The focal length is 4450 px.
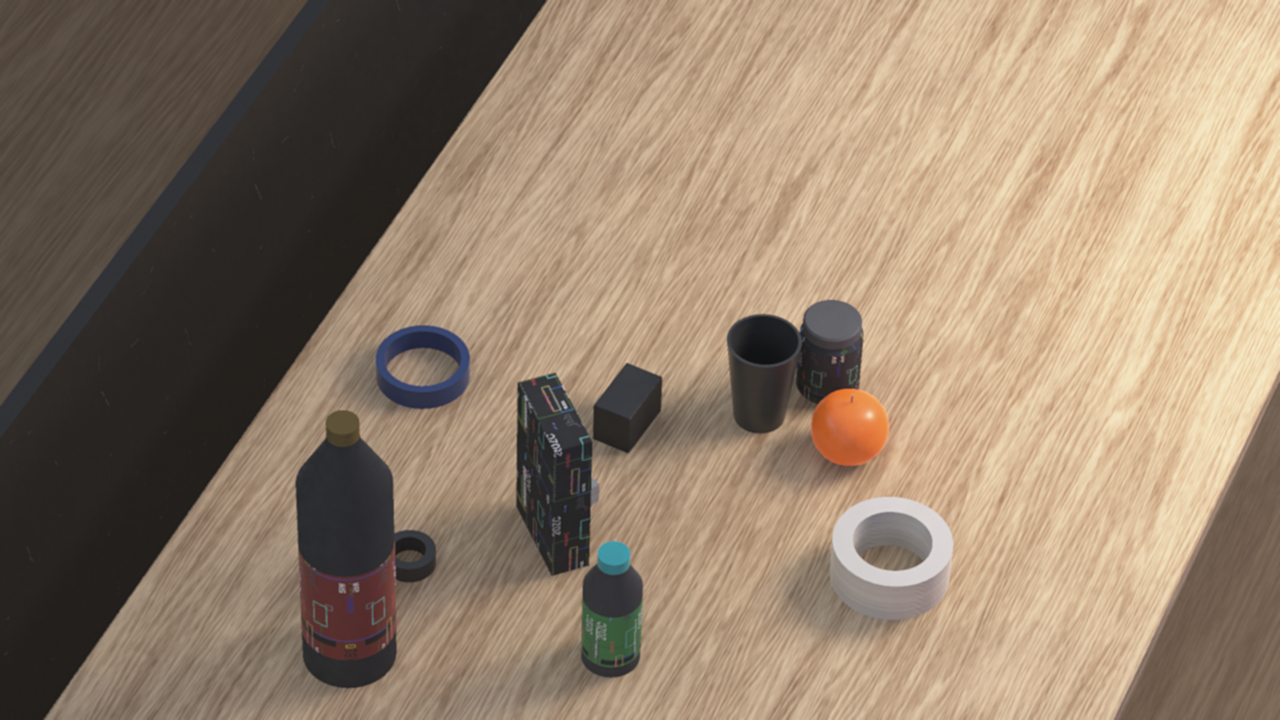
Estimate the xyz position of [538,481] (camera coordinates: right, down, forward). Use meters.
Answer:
(-0.095, 0.115, 4.188)

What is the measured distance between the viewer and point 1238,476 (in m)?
5.597

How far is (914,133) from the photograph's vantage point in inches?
184.42

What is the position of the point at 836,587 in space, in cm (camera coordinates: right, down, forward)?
(18.6, 21.5, 422.2)

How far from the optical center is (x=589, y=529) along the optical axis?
420.5 centimetres

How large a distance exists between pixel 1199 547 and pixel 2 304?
78.89 inches

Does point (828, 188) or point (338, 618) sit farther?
point (828, 188)

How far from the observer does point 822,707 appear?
13.540 ft

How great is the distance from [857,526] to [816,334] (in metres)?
0.217

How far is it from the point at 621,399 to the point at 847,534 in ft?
0.899

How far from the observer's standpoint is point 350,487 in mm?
3955

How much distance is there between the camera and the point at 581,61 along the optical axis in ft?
15.586

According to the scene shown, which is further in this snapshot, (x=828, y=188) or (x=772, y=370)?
(x=828, y=188)

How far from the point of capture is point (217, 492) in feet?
14.100

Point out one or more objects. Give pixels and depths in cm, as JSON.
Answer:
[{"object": "cup", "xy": [762, 370], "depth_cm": 429.4}]

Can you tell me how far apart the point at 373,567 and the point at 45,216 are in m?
1.965

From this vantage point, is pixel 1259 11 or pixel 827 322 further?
pixel 1259 11

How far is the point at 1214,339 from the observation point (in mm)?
4481
